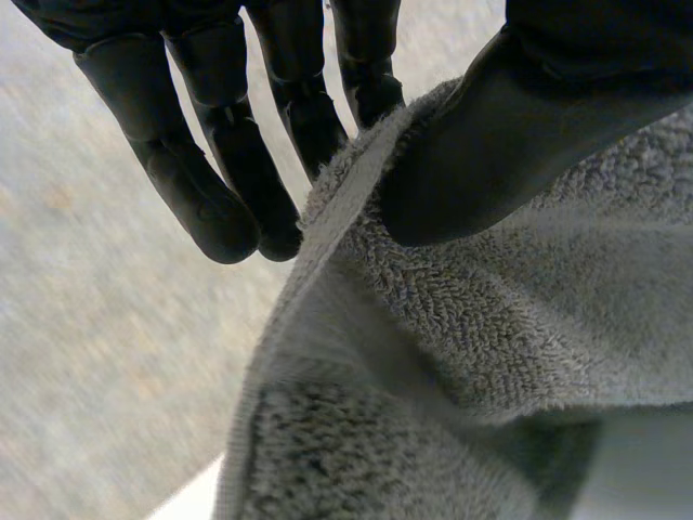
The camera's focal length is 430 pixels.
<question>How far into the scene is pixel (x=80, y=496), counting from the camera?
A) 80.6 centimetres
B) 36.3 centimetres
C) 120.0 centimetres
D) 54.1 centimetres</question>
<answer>D</answer>
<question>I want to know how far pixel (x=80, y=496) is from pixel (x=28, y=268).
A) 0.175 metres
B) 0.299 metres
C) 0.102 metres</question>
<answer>B</answer>
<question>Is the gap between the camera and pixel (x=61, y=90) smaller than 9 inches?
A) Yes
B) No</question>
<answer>B</answer>
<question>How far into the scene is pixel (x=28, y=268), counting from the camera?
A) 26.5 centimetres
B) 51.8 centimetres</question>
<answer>B</answer>
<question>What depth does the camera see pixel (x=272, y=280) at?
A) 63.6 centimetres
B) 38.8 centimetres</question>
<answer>A</answer>
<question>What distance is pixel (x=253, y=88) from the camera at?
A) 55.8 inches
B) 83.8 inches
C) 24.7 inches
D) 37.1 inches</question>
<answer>C</answer>
